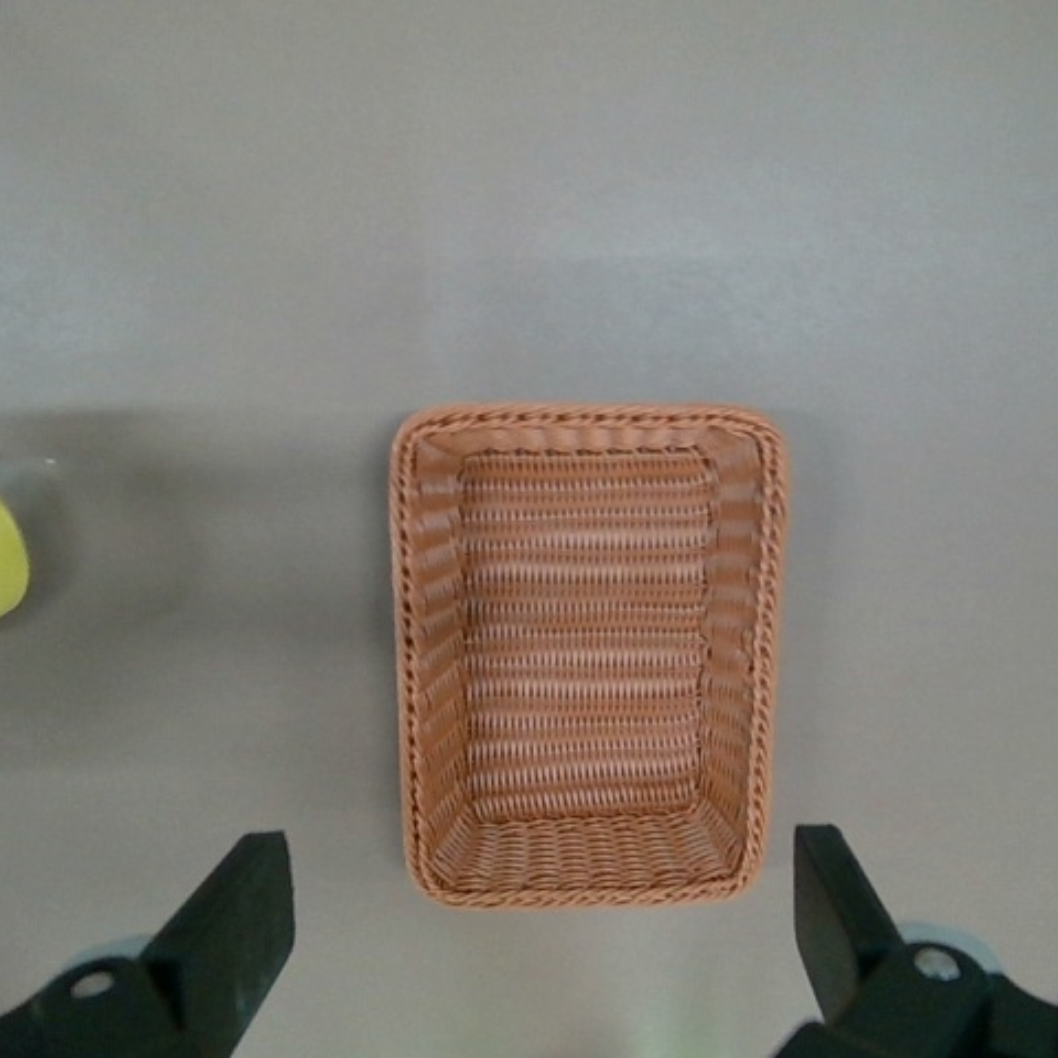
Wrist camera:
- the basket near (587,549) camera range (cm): 58.7
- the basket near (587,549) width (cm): 24.2
